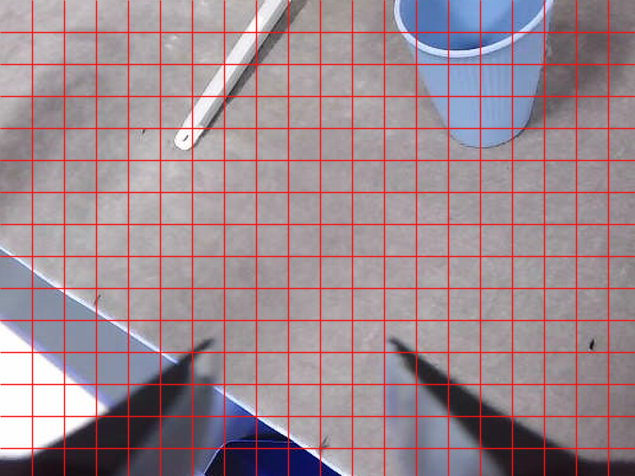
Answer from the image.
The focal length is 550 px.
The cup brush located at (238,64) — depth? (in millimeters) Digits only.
478
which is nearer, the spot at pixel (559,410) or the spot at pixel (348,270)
spot at pixel (559,410)
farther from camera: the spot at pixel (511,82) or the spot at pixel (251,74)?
spot at pixel (251,74)
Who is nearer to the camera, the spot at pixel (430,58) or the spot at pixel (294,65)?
spot at pixel (430,58)
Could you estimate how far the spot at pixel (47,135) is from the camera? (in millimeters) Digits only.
537
